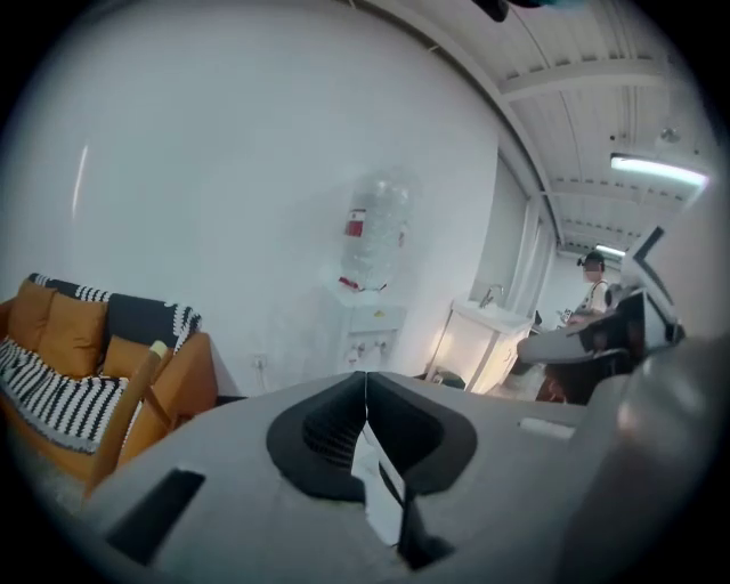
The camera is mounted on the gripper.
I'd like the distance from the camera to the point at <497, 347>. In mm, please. 1001 millimeters
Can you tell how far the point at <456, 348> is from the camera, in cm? 125.3 centimeters
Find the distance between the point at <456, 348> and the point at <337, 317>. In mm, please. 1116 millimeters
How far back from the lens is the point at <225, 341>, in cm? 68.8 centimeters
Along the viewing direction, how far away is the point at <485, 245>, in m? 1.632 meters
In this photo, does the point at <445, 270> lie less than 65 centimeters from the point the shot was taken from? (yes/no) no
